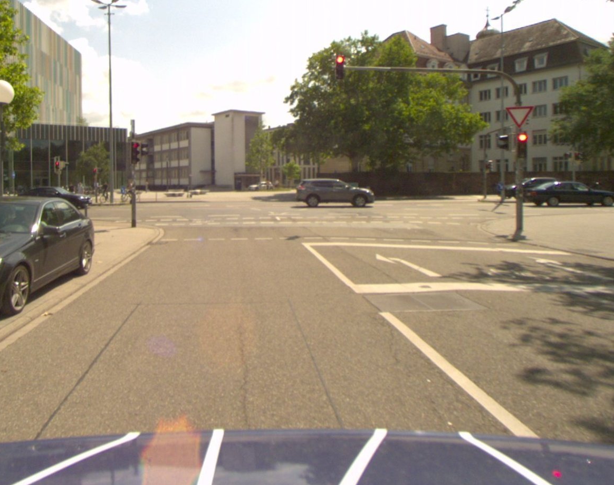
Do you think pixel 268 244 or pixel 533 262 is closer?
pixel 533 262

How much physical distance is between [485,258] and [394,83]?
39.9 meters

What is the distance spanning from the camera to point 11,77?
14281 mm

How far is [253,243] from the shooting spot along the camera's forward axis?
13.3m

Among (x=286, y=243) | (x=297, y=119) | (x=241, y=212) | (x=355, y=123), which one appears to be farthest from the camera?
(x=297, y=119)

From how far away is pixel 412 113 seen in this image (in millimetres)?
43350

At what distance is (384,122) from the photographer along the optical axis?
141ft

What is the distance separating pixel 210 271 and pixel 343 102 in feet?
151

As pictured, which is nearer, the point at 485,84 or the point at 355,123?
the point at 355,123

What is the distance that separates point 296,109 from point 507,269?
39.8 metres

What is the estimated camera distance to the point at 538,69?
64.5 m

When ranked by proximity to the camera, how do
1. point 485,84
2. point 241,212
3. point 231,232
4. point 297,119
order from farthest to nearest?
point 485,84, point 297,119, point 241,212, point 231,232

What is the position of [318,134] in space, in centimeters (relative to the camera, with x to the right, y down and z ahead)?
(75, -1014, 4493)

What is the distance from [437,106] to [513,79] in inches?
1139

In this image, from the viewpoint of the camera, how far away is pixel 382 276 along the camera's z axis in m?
8.68

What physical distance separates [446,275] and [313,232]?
7265mm

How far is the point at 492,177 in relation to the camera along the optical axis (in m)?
51.4

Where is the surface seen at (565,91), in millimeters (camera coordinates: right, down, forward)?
(27600, -16895, 57559)

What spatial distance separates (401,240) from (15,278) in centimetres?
1078

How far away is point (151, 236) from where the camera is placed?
49.7 ft

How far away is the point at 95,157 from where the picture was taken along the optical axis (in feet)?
158

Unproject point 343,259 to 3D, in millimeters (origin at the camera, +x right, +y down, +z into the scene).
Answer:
(648, 326, 10459)

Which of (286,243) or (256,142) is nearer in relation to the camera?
(286,243)
